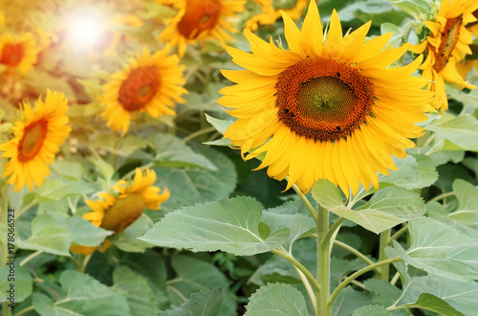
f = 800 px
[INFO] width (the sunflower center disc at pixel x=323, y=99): 112 mm
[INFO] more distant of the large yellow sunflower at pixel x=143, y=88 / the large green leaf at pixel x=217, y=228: The large yellow sunflower
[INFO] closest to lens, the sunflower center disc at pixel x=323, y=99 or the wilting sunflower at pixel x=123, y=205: The sunflower center disc
